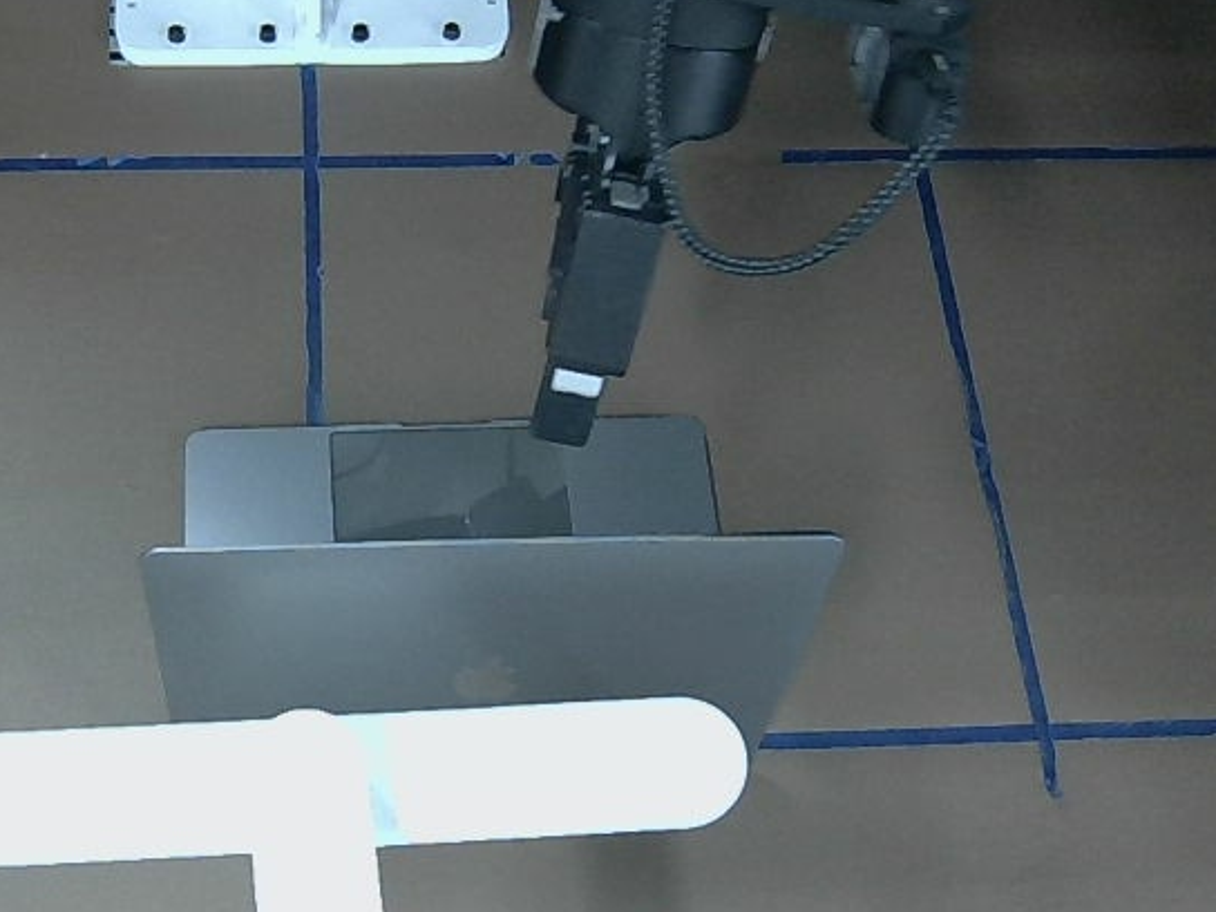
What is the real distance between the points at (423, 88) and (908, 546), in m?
0.435
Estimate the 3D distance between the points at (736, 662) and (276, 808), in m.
0.334
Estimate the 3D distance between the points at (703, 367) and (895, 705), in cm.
23.8
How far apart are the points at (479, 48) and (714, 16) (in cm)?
57.8
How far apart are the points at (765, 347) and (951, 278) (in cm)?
13.5
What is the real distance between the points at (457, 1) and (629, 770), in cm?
71.7
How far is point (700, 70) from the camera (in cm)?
49.4
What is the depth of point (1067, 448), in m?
0.931
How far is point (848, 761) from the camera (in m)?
0.847
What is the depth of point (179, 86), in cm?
101.8
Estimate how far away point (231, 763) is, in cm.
47.9
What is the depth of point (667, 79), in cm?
49.3
